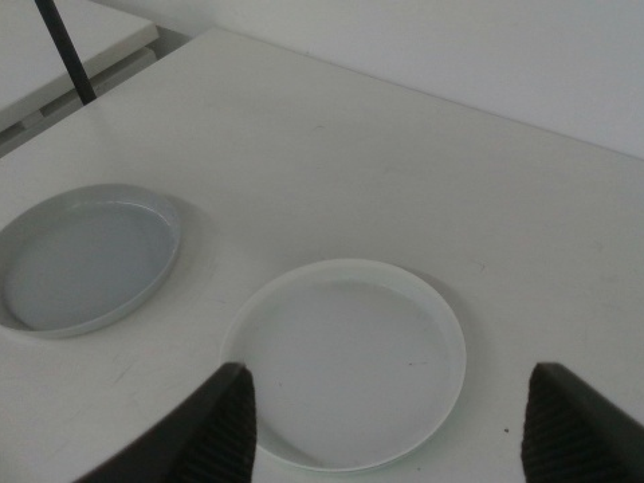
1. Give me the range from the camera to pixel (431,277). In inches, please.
around 20.4 inches
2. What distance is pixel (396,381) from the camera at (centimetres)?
around 45.4 centimetres
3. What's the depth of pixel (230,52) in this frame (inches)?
around 32.6 inches
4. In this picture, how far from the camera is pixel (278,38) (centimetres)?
around 82.3 centimetres
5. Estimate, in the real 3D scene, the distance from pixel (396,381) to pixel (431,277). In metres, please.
around 0.106 metres
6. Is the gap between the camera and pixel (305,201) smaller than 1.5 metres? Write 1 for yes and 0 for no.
1
